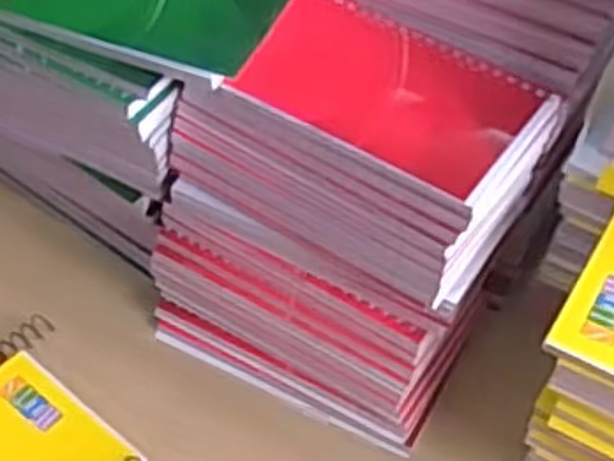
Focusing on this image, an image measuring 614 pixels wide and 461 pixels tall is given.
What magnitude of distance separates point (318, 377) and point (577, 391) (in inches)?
4.53

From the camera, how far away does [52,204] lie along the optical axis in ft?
1.683

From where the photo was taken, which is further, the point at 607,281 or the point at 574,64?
the point at 574,64

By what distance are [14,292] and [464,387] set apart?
22.1 centimetres

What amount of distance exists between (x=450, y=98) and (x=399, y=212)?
0.181 feet

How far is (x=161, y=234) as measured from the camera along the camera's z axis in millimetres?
468

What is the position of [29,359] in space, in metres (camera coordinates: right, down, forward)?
(-0.126, 0.058, 0.456)

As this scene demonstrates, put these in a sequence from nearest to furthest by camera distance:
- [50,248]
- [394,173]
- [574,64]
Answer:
[394,173] → [574,64] → [50,248]

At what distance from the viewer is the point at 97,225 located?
1.614ft

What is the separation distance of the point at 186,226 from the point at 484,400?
0.155 m

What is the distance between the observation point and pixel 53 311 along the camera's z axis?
493 mm

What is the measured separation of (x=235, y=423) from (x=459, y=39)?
0.189m

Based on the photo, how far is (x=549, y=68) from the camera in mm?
436

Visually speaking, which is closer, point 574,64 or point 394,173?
point 394,173

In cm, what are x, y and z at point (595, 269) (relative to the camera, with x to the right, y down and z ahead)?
(10.8, 1.5, 39.9)

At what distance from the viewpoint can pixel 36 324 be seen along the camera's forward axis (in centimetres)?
48.0

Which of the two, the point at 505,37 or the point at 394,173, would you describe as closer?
the point at 394,173

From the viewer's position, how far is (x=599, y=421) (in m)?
0.387

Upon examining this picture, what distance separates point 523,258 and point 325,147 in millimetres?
144

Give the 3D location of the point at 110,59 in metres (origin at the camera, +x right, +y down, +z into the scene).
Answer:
(-0.079, -0.068, 0.419)

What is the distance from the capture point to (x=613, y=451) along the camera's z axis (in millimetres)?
389

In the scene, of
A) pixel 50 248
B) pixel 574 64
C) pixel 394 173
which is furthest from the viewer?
pixel 50 248

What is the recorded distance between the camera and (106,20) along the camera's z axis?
0.429 m
